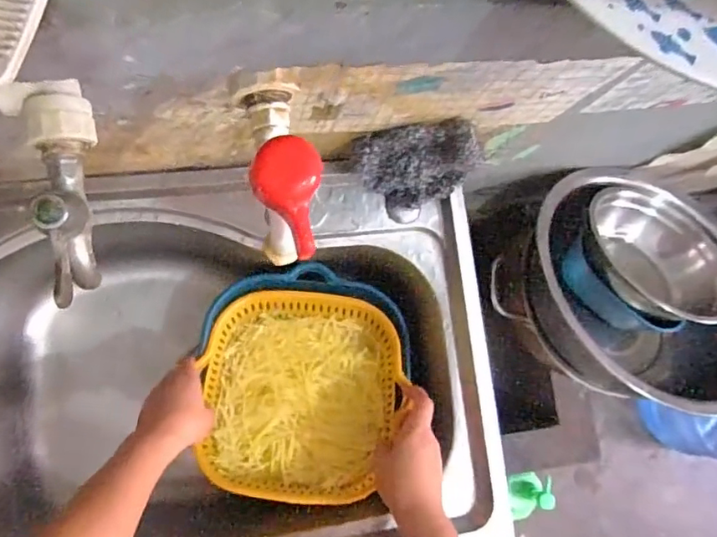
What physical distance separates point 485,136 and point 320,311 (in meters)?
0.293

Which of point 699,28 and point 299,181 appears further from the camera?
point 299,181

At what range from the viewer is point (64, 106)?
11.72 inches

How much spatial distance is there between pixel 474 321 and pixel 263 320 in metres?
0.264

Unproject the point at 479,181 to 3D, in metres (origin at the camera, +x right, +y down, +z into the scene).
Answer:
(0.173, -0.125, 0.764)

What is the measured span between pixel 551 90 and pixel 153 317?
54.8 cm

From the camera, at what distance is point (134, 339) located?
67.8 centimetres

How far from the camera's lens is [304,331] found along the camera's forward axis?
66.9 centimetres

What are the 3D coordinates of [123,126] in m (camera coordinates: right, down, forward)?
(-0.192, -0.116, 0.410)

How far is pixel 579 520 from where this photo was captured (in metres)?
1.488

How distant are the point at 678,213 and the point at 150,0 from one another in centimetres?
79.4

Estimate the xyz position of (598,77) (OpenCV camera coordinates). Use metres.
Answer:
(0.204, -0.164, 0.462)

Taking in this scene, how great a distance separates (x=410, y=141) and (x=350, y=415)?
33.0cm

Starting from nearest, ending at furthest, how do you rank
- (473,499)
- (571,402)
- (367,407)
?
(473,499), (367,407), (571,402)

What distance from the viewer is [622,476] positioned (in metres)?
1.503

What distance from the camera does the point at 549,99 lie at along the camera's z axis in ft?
1.625

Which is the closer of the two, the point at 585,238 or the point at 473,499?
the point at 473,499

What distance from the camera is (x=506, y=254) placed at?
0.805m

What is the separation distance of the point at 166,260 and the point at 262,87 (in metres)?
0.487

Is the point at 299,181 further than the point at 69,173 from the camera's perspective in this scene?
No

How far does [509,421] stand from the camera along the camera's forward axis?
38.49 inches

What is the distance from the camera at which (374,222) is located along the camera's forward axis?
59.5cm

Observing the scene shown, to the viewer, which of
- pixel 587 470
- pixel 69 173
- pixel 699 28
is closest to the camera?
pixel 699 28
